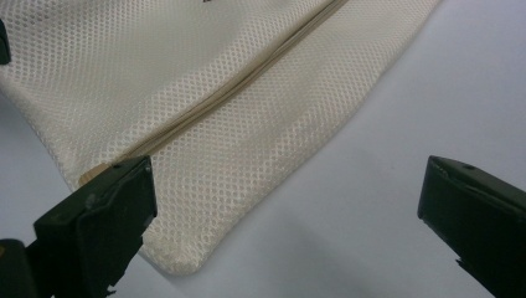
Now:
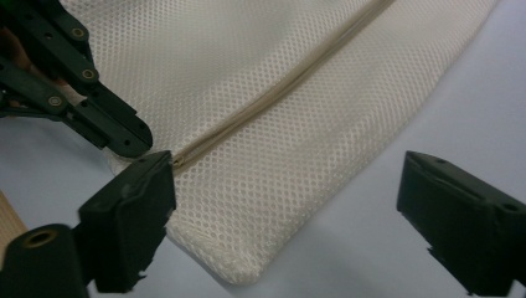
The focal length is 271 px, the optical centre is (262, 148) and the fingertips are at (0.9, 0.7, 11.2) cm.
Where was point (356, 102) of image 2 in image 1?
[300, 99]
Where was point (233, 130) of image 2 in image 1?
[182, 130]
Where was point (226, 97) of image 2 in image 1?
[174, 96]
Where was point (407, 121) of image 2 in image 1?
[349, 114]
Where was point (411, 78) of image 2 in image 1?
[353, 75]
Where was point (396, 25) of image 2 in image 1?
[342, 27]
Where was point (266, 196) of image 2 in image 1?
[208, 190]
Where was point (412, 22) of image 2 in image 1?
[357, 24]
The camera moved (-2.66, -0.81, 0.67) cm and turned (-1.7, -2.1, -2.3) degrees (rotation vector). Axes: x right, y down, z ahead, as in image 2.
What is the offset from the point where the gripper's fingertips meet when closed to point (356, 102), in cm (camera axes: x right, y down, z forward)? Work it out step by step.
Match in image 1: (300, 99)
Lens distortion: small
Without the rotation = (300, 99) rotated by (1.7, 2.1, 2.3) degrees = (313, 92)
Disparity in x = 313 - 356 = -43 px
Pixels from centre = 313 - 262 = 51 px
Depth = (focal length * move right - pixels from centre * move ahead) / disparity = (271 * (-2.66) - 51 * 0.67) / (-43) = (-720.86 - 34.17) / (-43) = -755.03 / (-43) = 17.6 cm
Right of the camera = (x - centre x) * depth / focal length = (356 - 262) * 17.6 / 271 = 6.1 cm
Down from the camera = (y - centre y) * depth / focal length = (102 - 148) * 17.6 / 271 = -3.0 cm
Offset = (right, down, depth) - fingertips = (6.1, -3.0, 17.6) - (0.9, 0.7, 11.2) = (5.2, -3.7, 6.4) cm
Would the fingertips close on that exact spot? no
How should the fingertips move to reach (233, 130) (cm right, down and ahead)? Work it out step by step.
Match in image 1: (182, 130)
Lens distortion: small
Without the rotation = (182, 130) rotated by (1.7, 2.1, 2.3) degrees = (193, 119)
Disparity in x = 193 - 233 = -40 px
Pixels from centre = 193 - 262 = -69 px
Depth = (focal length * move right - pixels from centre * move ahead) / disparity = (271 * (-2.66) - (-69) * 0.67) / (-40) = (-720.86 - (-46.23)) / (-40) = -674.63 / (-40) = 16.9 cm
Right of the camera = (x - centre x) * depth / focal length = (233 - 262) * 16.9 / 271 = -1.8 cm
Down from the camera = (y - centre y) * depth / focal length = (130 - 148) * 16.9 / 271 = -1.1 cm
Offset = (right, down, depth) - fingertips = (-1.8, -1.1, 16.9) - (0.9, 0.7, 11.2) = (-2.7, -1.8, 5.7) cm
Would the fingertips close on that exact spot? no
